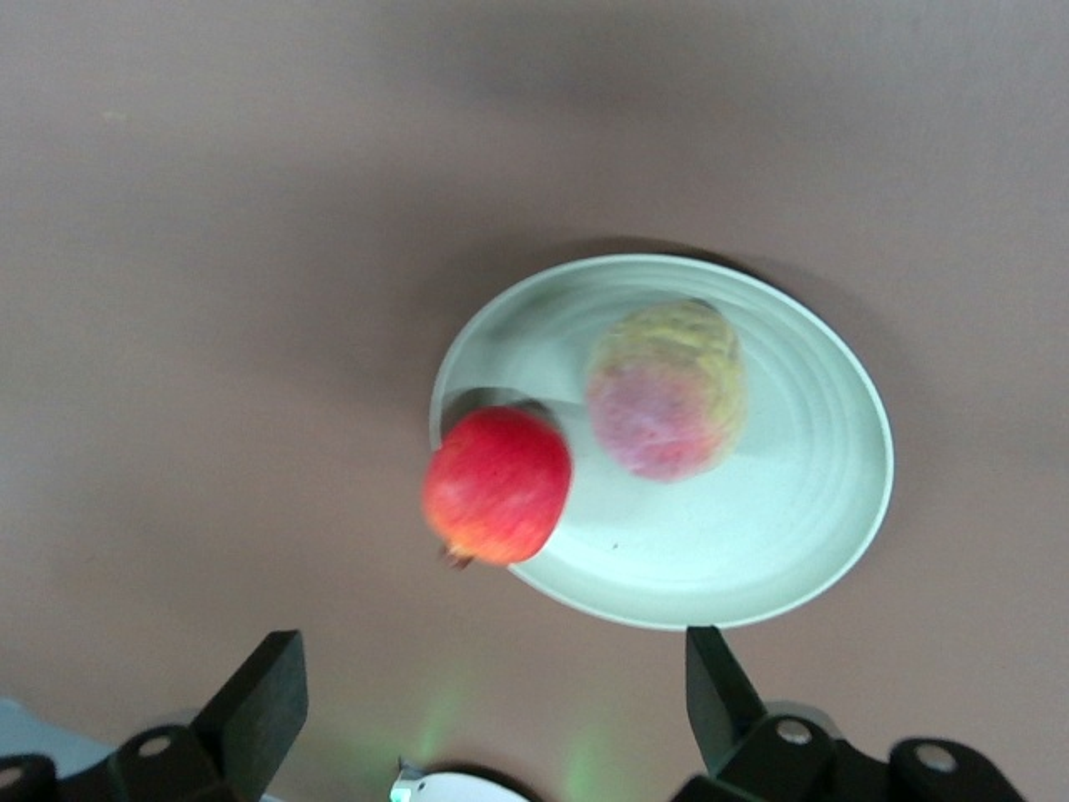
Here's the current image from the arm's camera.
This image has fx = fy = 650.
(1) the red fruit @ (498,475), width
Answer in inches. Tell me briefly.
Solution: 2.7 inches
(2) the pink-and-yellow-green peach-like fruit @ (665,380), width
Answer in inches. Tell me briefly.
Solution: 2.6 inches
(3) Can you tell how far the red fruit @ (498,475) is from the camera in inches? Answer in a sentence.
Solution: I'd say 11.9 inches.
